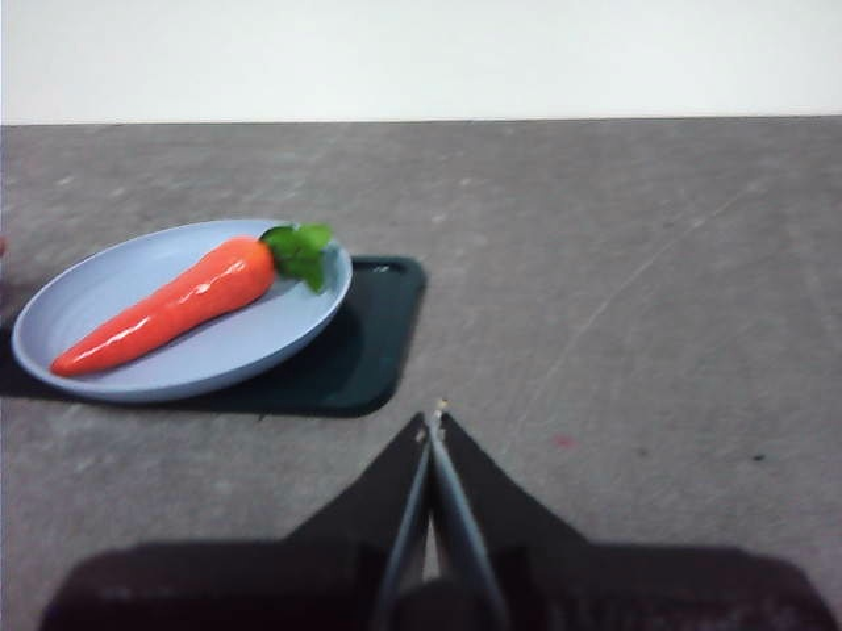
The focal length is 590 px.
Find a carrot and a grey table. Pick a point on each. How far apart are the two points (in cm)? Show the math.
Carrot: at (169, 309), depth ≈ 35.3 cm
Grey table: at (632, 263), depth ≈ 43.1 cm
Gap across the image ≈ 30.3 cm
Depth gap = 43.1 − 35.3 = 7.8 cm
Total distance = √(gap across the image² + depth gap²) = √(30.3² + 7.8²) = 31.3 cm
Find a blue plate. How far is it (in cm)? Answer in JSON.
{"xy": [120, 375], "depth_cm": 33.9}
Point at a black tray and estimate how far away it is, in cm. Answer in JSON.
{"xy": [362, 356], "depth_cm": 34.9}
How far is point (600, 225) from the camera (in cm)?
48.3
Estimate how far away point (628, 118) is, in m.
0.703
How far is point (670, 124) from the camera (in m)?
0.681
